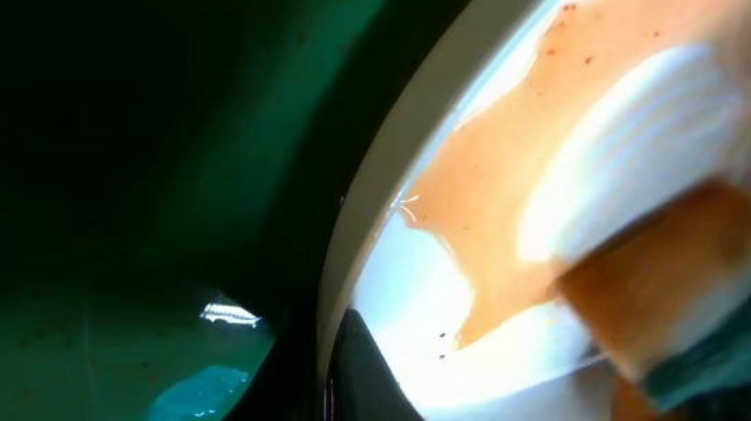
Does the sauce @ [663, 11] lie left or right of the jaws?

Right

To have my jaws aim straight at the sauce @ [663, 11], which way in my camera view: up or down?

Up

